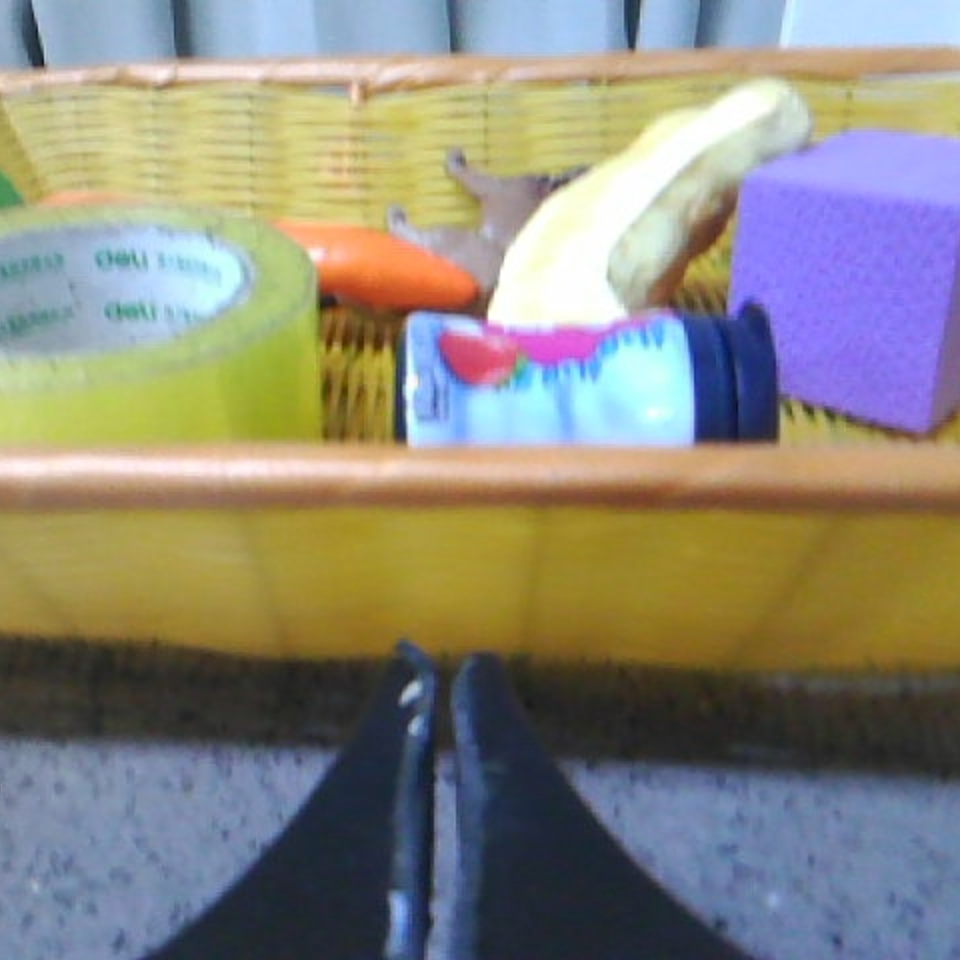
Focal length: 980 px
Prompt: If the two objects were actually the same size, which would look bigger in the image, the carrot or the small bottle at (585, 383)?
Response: The small bottle.

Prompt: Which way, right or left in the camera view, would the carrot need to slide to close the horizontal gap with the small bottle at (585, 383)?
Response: Right.

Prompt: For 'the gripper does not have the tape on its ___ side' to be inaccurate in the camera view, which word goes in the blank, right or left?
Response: Left.

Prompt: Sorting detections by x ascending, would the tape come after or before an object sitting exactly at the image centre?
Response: Before.

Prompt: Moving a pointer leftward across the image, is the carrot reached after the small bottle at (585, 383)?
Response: Yes.

